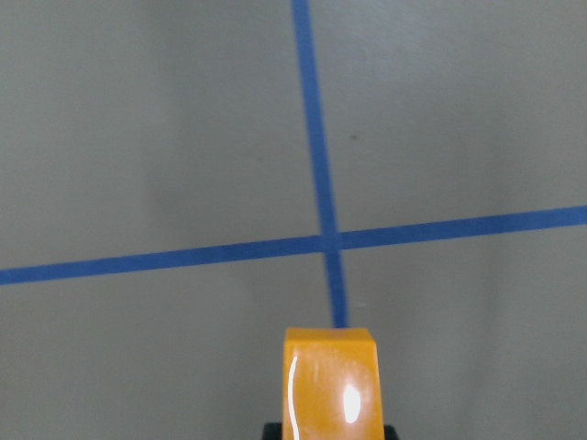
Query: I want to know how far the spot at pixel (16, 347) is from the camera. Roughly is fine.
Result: ~11 in
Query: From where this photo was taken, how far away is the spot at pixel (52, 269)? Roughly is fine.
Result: ~10 in
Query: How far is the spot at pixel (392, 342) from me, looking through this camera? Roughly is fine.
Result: ~9 in
